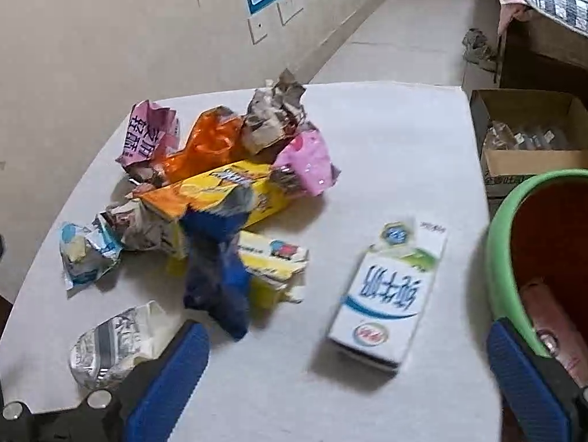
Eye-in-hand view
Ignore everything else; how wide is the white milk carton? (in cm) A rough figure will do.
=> ~5 cm
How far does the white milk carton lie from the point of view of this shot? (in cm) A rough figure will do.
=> ~22 cm
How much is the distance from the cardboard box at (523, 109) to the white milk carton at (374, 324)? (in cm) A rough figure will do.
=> ~79 cm
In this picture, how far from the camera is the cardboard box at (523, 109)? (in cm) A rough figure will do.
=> ~79 cm
